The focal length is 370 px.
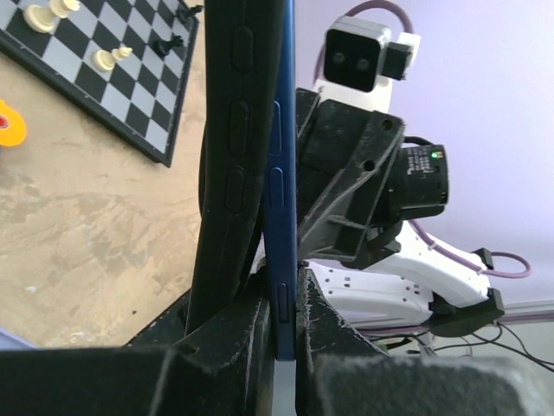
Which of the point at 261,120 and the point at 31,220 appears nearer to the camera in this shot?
the point at 261,120

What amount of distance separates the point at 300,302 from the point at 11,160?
1.243 ft

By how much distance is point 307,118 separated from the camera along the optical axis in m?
0.256

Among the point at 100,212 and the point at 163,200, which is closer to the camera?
the point at 100,212

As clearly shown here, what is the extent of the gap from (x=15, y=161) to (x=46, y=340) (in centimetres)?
17.3

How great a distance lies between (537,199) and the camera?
66.5 cm

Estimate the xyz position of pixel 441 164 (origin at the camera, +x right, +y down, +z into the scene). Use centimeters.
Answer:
(14.2, -3.8, 30.9)

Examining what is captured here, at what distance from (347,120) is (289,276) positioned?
0.177 m

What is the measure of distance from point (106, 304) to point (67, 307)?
4.5 centimetres

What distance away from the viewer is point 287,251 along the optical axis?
0.329 feet

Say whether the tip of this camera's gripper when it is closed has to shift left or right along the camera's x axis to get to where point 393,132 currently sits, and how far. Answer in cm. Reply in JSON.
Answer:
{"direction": "right", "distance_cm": 7.3}

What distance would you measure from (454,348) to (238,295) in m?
0.849

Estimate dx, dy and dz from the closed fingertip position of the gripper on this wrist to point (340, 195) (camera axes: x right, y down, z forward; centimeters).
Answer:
(3.4, -3.3, 7.0)

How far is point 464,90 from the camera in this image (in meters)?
0.657

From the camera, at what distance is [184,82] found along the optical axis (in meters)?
0.611

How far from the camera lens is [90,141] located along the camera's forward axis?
0.455m

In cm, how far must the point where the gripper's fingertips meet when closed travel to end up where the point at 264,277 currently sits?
3.0

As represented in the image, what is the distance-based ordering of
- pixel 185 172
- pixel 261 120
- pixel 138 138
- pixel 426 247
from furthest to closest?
pixel 185 172, pixel 138 138, pixel 426 247, pixel 261 120

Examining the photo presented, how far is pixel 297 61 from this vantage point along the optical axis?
74.4 centimetres

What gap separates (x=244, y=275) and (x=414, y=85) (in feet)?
2.247

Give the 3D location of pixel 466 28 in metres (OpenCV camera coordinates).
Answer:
(0.334, -0.317, 0.629)

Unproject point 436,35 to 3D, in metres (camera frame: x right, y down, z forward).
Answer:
(0.288, -0.311, 0.647)

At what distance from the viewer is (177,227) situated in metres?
0.564

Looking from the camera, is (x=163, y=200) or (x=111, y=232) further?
(x=163, y=200)

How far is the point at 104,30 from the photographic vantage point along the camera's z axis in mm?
478

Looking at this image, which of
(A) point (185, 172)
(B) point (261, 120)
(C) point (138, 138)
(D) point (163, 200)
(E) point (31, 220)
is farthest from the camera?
(A) point (185, 172)

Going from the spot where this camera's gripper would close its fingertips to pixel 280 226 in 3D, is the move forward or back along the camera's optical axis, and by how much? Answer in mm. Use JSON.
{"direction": "back", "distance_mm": 52}
